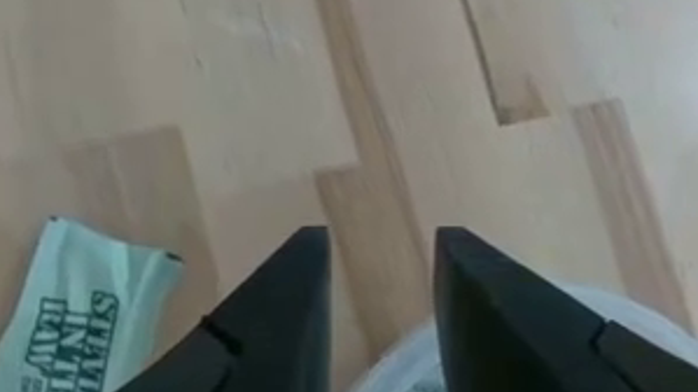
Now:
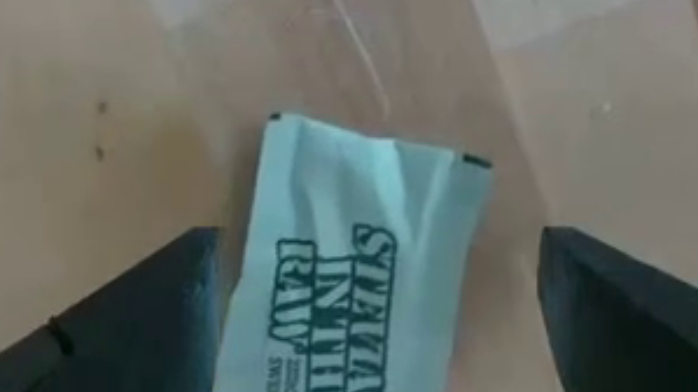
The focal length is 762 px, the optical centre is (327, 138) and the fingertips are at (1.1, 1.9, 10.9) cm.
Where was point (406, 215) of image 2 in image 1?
[127, 288]
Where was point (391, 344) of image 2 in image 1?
[106, 374]
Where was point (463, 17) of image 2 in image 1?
[183, 175]
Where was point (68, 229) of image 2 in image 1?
out of view
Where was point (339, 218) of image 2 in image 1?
[84, 287]
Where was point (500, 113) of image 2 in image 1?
[195, 233]
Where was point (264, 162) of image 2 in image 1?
[41, 247]
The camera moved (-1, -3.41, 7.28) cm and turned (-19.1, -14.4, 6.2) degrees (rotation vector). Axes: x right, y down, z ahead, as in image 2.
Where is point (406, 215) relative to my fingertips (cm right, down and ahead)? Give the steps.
In image 1: (127, 288)
Lens distortion: small
Without the rotation = (127, 288) rotated by (19.1, 14.4, -6.2) degrees = (328, 40)
Parallax in y = 40 - 215 = -175 px
Pixels from centre = 40 - 138 = -98 px
Depth = (focal length * move down - pixels from centre * move ahead) / parallax = (762 * (-3.41) - (-98) * 7.28) / (-175) = (-2598.42 - (-713.44)) / (-175) = -1884.98 / (-175) = 10.8 cm
Right of the camera = (x - centre x) * depth / focal length = (406 - 327) * 10.8 / 762 = 1.1 cm
Down from the camera = (y - centre y) * depth / focal length = (215 - 138) * 10.8 / 762 = 1.1 cm
From the fingertips = (right, down, depth) - fingertips = (1.1, 1.1, 10.8) - (1.1, 1.9, 10.9) = (0.0, -0.8, -0.1) cm
If I closed now, would that point be between the fingertips? yes
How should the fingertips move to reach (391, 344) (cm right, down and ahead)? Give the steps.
In image 1: (106, 374)
Lens distortion: small
Without the rotation = (106, 374) rotated by (19.1, 14.4, -6.2) degrees = (321, 119)
Parallax in y = 119 - 344 = -225 px
Pixels from centre = 119 - 138 = -19 px
Depth = (focal length * move down - pixels from centre * move ahead) / parallax = (762 * (-3.41) - (-19) * 7.28) / (-225) = (-2598.42 - (-138.32)) / (-225) = -2460.1 / (-225) = 10.9 cm
Right of the camera = (x - centre x) * depth / focal length = (391 - 327) * 10.9 / 762 = 0.9 cm
Down from the camera = (y - centre y) * depth / focal length = (344 - 138) * 10.9 / 762 = 2.9 cm
From the fingertips = (right, down, depth) - fingertips = (0.9, 2.9, 10.9) - (1.1, 1.9, 10.9) = (-0.2, 1.0, 0.0) cm
If I closed now, would that point be between the fingertips? maybe
